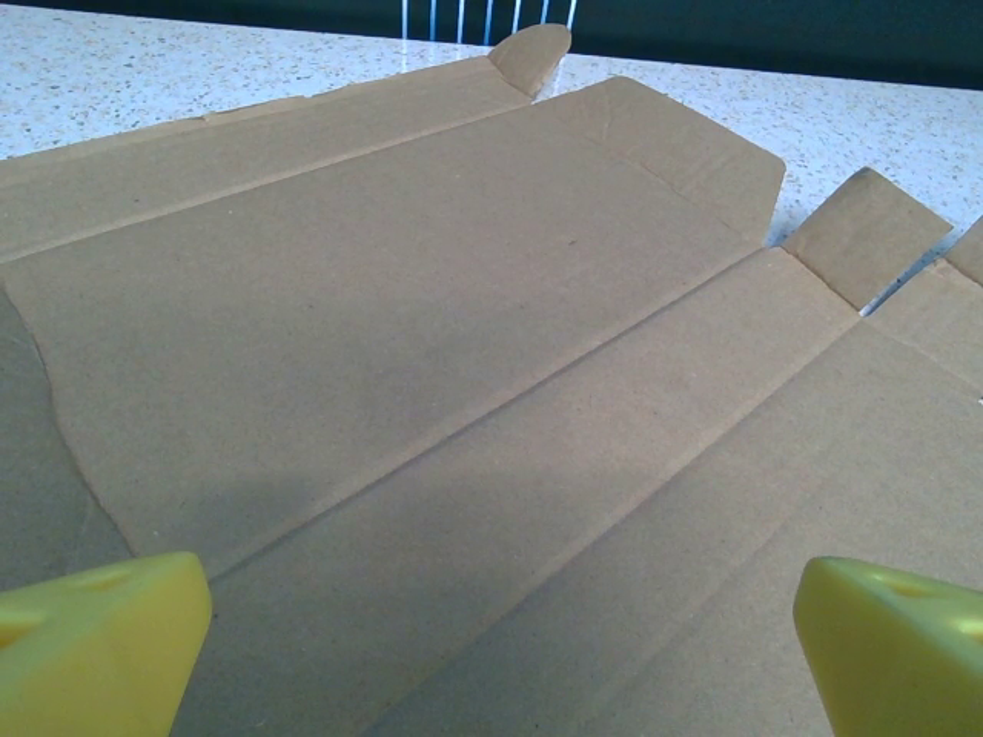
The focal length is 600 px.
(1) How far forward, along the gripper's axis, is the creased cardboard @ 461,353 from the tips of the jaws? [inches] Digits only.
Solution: 5.0
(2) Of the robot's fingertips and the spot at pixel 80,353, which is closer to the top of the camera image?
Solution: the spot at pixel 80,353
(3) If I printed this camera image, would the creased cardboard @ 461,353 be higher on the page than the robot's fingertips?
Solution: yes
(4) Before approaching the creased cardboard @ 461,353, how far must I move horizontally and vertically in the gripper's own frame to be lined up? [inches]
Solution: 0.6 to the left; 0.8 down
